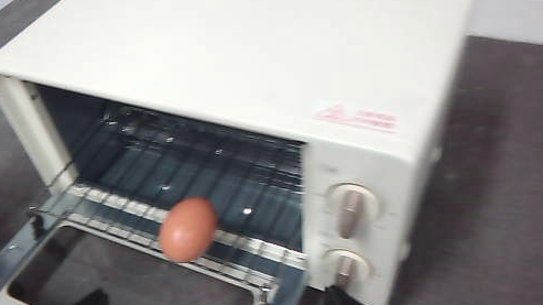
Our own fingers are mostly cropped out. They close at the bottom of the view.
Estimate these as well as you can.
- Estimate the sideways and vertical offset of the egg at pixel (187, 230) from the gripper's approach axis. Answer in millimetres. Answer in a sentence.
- The in-plane displacement from the gripper axis to the egg at pixel (187, 230) amounts to 23 millimetres to the left and 112 millimetres down.
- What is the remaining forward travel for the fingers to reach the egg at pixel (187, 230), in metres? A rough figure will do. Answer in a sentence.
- The egg at pixel (187, 230) lies ahead of the gripper tips, along the gripper axis, by 0.26 metres.
